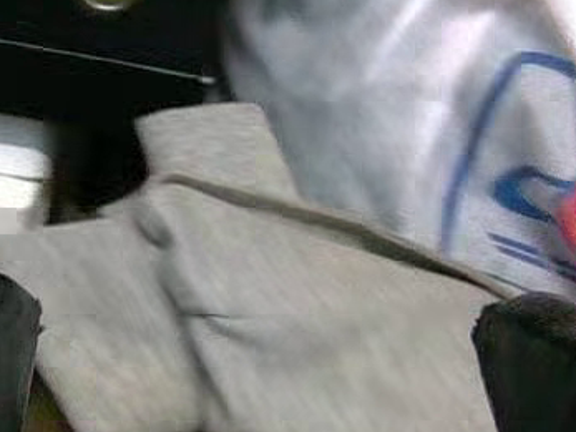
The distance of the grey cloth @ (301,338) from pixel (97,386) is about 62 millimetres.
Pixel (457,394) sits 213 millimetres from the camera.
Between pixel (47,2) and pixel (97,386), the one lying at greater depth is pixel (47,2).
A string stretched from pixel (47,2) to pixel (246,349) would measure 156 millimetres.
